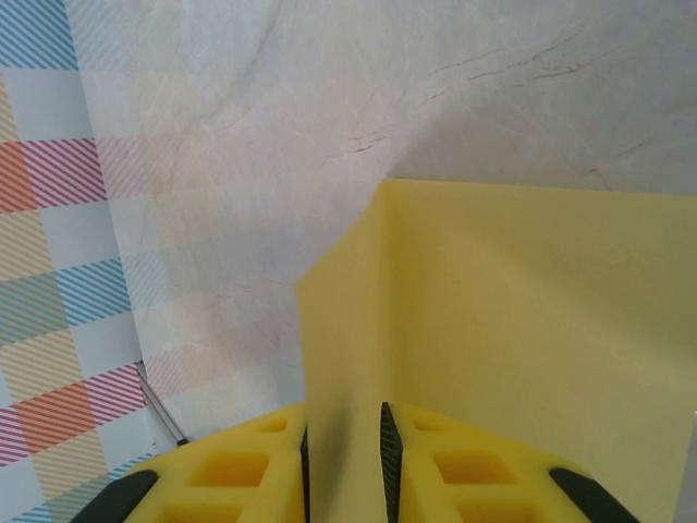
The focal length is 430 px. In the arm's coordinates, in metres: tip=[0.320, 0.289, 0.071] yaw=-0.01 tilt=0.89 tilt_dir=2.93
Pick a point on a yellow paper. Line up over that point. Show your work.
Yellow paper: at (526, 313)
Going straight down, the gripper lands at: (494, 343)
Error right in the image ≈ 0.009 m
Error up in the image ≈ 0.012 m
Image right, in the arm's axes = (cos(yaw), sin(yaw)) = (cos(-0.01), sin(-0.01)) = (1.000, -0.010)
Image up, in the arm's axes = (-sin(yaw), cos(yaw)) = (0.010, 1.000)
Move = error right × image right + error up × image up = 0.009 × (1.000, -0.010) + 0.012 × (0.010, 1.000) = (0.009, 0.012) m
Goal = tip + move = (0.320, 0.289) + (0.009, 0.012) = (0.329, 0.301) m
Distance to move = √(0.009² + 0.012²) = 0.015 m
Lined up before the move (within 0.02 m)? 0.015 < 0.02, so yes
